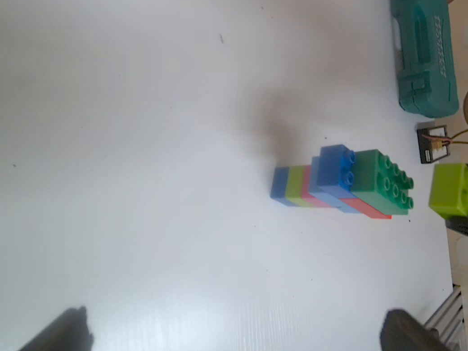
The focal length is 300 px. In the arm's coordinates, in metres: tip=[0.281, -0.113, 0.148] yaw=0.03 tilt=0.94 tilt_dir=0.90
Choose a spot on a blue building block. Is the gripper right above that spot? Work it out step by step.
Blue building block: pixel (281, 174)
Spot straight below the gripper: (96, 269)
Offset right in the picture ≈ 0.170 m
Offset up in the picture ≈ 0.071 m
Picture right, in the arm's axes = (cos(yaw), sin(yaw)) = (cos(0.03), sin(0.03)) = (1.000, 0.030)
Picture up, in the arm's axes = (-sin(yaw), cos(yaw)) = (-0.030, 1.000)
Move = offset right · picture right + offset up · picture up = 0.170 · (1.000, 0.030) + 0.071 · (-0.030, 1.000) = (0.168, 0.076) m
New position = tip + move = (0.281, -0.113) + (0.168, 0.076) = (0.449, -0.037) m
Length of the move = √(0.168² + 0.076²) = 0.184 m
Lined up (within 0.02 m)? 0.184 ≥ 0.02, so no
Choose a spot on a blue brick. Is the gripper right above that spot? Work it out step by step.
Blue brick: pixel (335, 158)
Spot straight below the gripper: (96, 269)
Offset right in the picture ≈ 0.148 m
Offset up in the picture ≈ 0.074 m
Picture right, in the arm's axes = (cos(yaw), sin(yaw)) = (cos(0.03), sin(0.03)) = (1.000, 0.030)
Picture up, in the arm's axes = (-sin(yaw), cos(yaw)) = (-0.030, 1.000)
Move = offset right · picture right + offset up · picture up = 0.148 · (1.000, 0.030) + 0.074 · (-0.030, 1.000) = (0.146, 0.078) m
New position = tip + move = (0.281, -0.113) + (0.146, 0.078) = (0.427, -0.035) m
Length of the move = √(0.146² + 0.078²) = 0.166 m
Lined up (within 0.02 m)? 0.166 ≥ 0.02, so no
